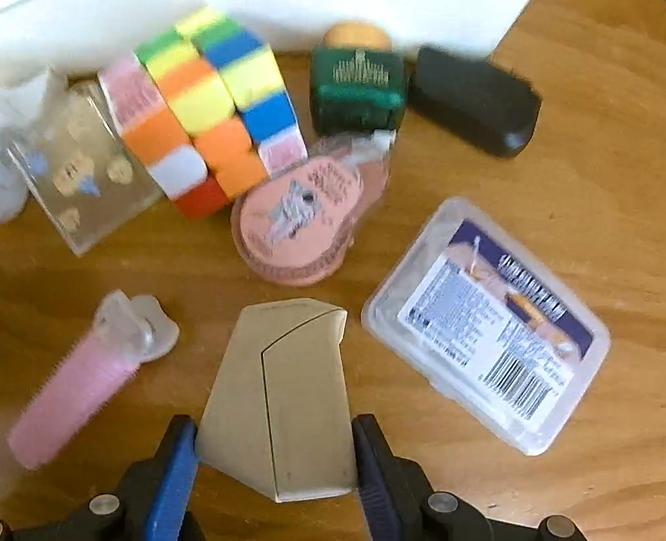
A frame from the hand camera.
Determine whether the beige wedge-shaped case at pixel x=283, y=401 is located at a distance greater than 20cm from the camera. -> No.
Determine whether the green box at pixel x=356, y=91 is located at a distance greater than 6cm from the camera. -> Yes.
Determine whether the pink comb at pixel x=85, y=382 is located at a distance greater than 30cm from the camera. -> No.
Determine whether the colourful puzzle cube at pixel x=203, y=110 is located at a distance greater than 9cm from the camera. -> Yes.
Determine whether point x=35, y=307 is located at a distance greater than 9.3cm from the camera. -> Yes.
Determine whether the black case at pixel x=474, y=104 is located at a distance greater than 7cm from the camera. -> Yes.
